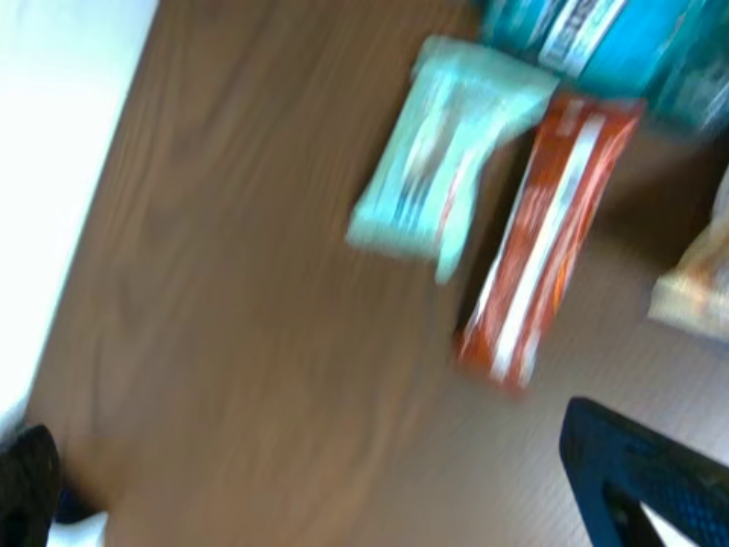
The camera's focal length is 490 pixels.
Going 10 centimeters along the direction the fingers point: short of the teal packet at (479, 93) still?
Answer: Yes
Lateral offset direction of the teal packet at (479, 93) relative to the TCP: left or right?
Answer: right
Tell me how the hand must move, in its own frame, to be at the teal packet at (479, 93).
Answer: 11.0 centimeters right, then 4.6 centimeters up, then 24.4 centimeters forward
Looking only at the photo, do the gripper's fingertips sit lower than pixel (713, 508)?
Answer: No
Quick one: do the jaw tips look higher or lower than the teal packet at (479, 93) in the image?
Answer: Lower
